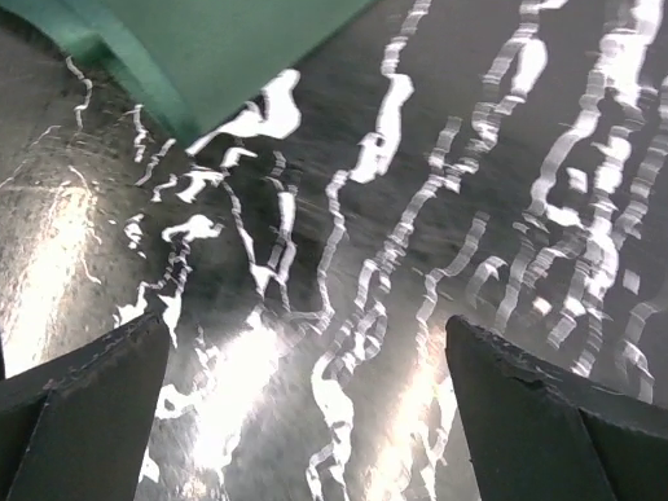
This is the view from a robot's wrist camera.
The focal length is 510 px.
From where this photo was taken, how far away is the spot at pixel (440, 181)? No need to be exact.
approx. 243 mm

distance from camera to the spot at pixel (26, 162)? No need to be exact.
approx. 191 mm

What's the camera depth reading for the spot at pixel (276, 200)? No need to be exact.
approx. 221 mm

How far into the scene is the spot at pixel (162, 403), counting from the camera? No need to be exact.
approx. 215 mm

